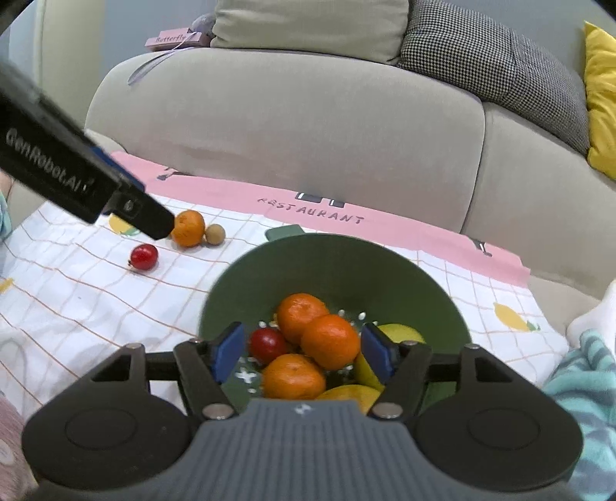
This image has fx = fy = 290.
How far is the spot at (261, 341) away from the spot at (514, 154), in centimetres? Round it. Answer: Roughly 55 cm.
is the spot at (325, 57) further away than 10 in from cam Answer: Yes.
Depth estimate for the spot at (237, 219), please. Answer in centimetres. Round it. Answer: Roughly 41 cm.
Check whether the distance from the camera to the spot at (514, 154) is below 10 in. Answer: No.
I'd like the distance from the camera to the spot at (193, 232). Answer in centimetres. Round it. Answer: Roughly 33 cm.
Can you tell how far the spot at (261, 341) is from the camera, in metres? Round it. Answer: Roughly 0.23 m.
